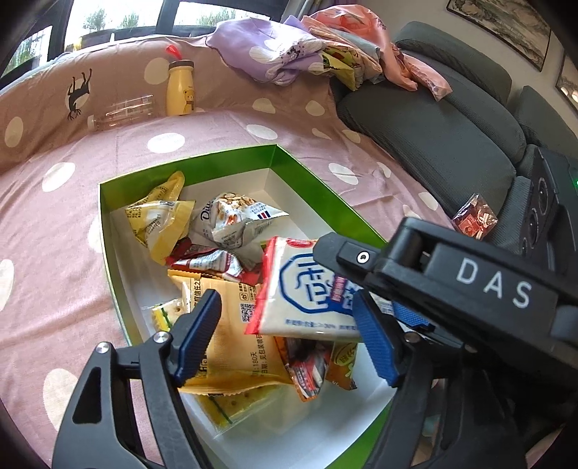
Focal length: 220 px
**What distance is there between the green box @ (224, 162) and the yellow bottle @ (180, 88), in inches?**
Around 13.4 in, point to point.

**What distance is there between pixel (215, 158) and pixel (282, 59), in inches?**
Around 16.2 in, point to point.

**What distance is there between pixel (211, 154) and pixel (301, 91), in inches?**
Around 22.2 in, point to point.

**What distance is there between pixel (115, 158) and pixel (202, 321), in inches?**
Around 13.2 in, point to point.

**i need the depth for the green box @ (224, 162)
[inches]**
I'd say 8.9 in.

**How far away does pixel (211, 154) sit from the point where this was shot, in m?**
Estimated at 0.206 m.

